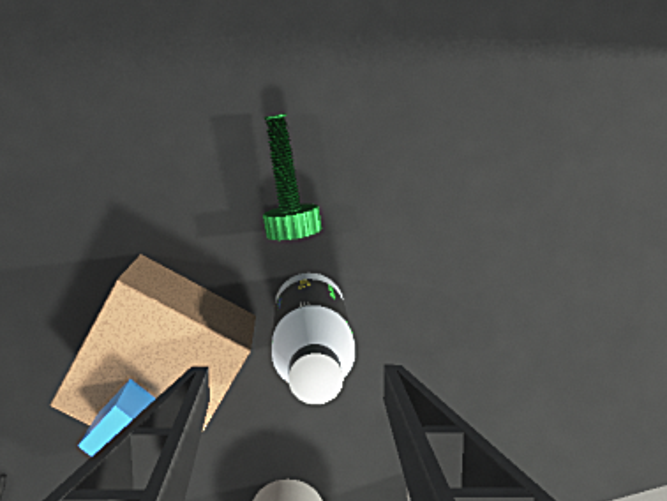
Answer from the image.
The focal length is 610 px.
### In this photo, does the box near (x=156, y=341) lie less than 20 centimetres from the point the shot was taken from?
No

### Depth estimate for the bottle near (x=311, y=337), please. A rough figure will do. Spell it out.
Thirty-five centimetres

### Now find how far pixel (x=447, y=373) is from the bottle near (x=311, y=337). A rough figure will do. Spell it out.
Sixteen centimetres

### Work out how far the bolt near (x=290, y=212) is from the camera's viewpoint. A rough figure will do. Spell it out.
Forty-one centimetres

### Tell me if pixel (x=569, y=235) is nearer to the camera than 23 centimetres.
No

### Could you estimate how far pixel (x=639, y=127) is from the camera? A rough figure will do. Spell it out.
Forty-four centimetres

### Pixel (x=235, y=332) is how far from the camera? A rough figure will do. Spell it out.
Forty centimetres

